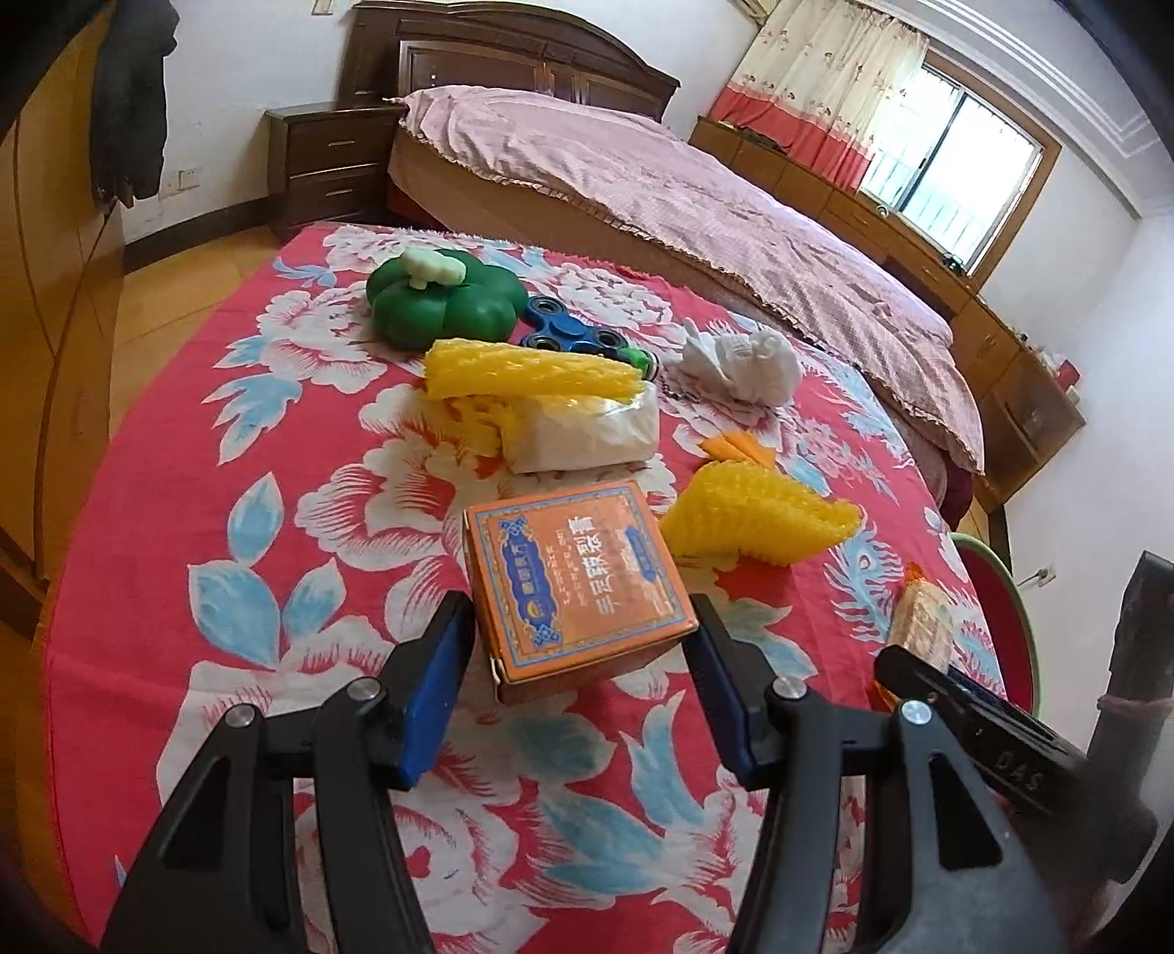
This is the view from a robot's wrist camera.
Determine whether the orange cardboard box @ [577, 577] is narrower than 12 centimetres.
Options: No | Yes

Yes

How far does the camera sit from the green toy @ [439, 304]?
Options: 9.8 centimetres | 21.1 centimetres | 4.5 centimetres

21.1 centimetres

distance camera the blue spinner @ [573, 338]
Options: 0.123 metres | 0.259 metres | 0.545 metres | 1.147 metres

0.259 metres

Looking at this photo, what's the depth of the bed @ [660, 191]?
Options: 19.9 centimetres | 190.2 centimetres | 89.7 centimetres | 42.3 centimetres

89.7 centimetres

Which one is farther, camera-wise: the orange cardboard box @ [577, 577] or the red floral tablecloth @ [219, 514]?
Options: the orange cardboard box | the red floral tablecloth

the red floral tablecloth

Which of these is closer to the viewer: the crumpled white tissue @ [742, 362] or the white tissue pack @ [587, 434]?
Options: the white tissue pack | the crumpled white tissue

the white tissue pack

